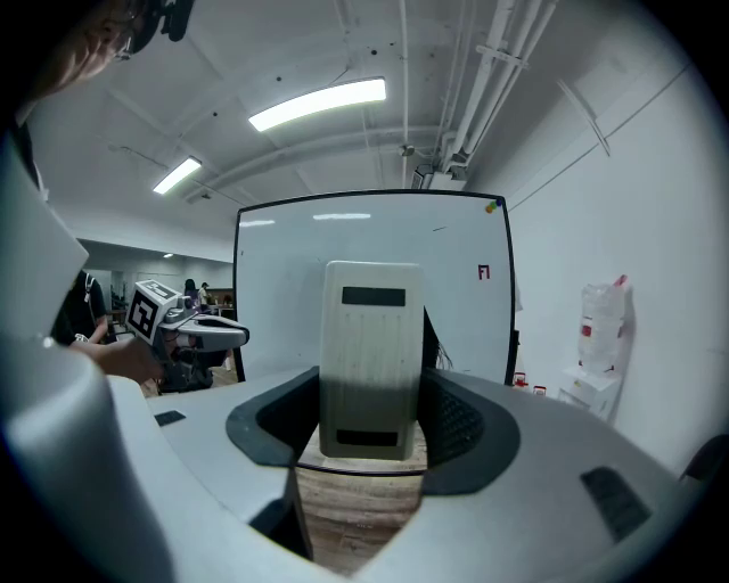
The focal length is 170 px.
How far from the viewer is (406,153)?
1.676 metres

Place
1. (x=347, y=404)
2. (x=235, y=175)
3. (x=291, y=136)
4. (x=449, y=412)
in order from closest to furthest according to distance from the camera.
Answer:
(x=449, y=412)
(x=347, y=404)
(x=291, y=136)
(x=235, y=175)

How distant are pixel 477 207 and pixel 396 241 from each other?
383mm

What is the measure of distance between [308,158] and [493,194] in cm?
272.2

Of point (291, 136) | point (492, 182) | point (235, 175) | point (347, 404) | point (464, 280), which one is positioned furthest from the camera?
point (235, 175)

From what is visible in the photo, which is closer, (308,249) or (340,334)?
(340,334)

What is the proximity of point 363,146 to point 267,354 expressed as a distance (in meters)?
2.822

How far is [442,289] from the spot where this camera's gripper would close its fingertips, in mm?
587

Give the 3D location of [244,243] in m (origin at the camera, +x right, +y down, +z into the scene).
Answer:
(-0.566, -0.201, 0.677)

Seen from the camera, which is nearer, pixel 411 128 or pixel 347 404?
pixel 347 404

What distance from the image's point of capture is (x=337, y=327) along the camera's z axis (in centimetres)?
8.9

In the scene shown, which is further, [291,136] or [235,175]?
[235,175]

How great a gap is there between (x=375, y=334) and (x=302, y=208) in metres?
0.722

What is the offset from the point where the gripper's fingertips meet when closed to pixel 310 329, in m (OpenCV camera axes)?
(-0.220, 0.114, 0.541)

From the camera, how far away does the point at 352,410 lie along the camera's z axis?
0.081 meters

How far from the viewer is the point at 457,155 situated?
1707 mm

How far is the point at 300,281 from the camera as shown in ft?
2.141

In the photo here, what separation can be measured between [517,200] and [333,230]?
1.975 m

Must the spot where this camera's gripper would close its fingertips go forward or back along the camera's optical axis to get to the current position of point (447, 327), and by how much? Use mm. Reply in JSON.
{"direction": "forward", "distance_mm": 508}

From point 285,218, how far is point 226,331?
596 mm

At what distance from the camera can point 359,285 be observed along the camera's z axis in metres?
0.093

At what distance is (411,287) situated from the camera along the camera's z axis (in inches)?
3.72

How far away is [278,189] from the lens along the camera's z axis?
3.294 metres

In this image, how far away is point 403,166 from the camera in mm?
2138

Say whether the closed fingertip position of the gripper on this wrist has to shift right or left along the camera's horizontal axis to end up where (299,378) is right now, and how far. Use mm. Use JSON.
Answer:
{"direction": "left", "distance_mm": 27}

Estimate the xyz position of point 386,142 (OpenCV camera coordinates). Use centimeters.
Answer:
(26.7, -211.3, 209.0)

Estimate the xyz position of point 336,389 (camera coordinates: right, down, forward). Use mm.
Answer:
(-17, 55, 83)
